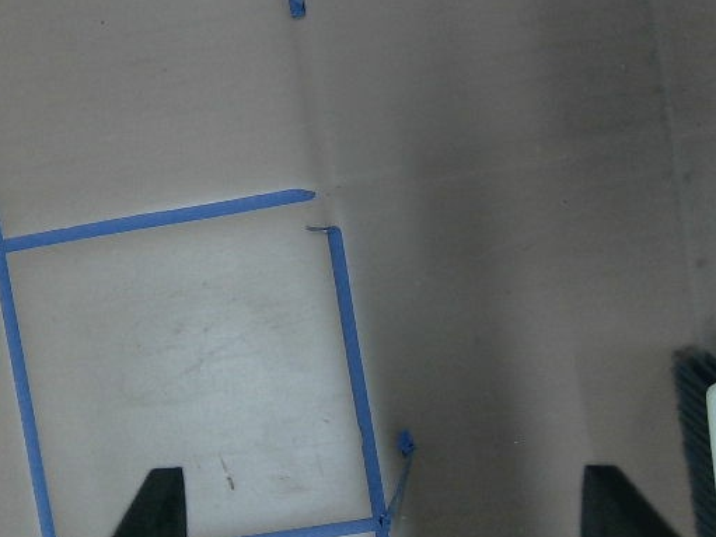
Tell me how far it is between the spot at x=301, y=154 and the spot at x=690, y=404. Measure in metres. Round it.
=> Somewhere around 0.32 meters.
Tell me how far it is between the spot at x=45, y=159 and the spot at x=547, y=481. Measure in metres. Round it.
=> Somewhere around 0.42 meters.
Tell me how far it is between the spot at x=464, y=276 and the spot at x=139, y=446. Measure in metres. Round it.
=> Somewhere around 0.26 meters.
